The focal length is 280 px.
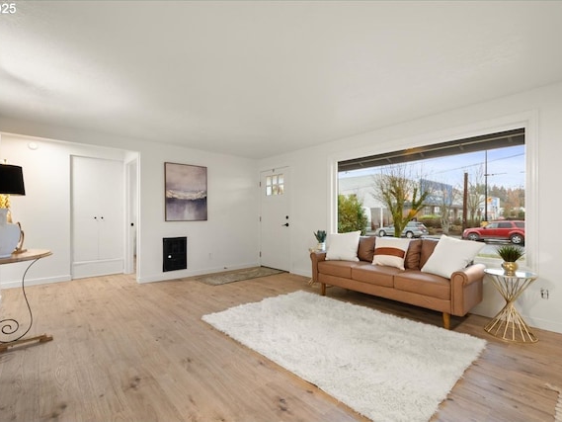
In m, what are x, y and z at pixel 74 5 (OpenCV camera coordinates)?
(-1.27, -1.27, 1.77)

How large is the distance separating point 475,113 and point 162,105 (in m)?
3.72

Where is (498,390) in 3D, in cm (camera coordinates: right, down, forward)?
(144, 119, 185)

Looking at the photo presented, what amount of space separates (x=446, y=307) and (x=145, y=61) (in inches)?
142

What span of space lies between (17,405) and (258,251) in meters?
4.83

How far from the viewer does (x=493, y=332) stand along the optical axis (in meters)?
2.75

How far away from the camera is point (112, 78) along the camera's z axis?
8.92ft

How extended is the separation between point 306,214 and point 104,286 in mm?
3644

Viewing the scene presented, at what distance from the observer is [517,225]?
125 inches

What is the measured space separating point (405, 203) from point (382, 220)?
456 millimetres

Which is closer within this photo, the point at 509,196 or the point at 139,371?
the point at 139,371

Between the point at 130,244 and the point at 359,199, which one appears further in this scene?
the point at 130,244

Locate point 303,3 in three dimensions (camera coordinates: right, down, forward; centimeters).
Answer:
(14, -128, 175)

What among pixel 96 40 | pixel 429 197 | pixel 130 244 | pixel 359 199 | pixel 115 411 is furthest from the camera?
pixel 130 244

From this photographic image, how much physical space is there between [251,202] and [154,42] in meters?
4.44

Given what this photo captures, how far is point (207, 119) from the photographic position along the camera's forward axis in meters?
3.87

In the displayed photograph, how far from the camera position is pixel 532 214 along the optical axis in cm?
293

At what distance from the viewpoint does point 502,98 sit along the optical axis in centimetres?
311

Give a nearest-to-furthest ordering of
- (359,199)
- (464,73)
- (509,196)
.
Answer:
(464,73), (509,196), (359,199)

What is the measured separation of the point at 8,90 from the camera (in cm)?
299

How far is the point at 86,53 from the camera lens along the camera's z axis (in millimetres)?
2303

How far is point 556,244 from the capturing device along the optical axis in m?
2.78
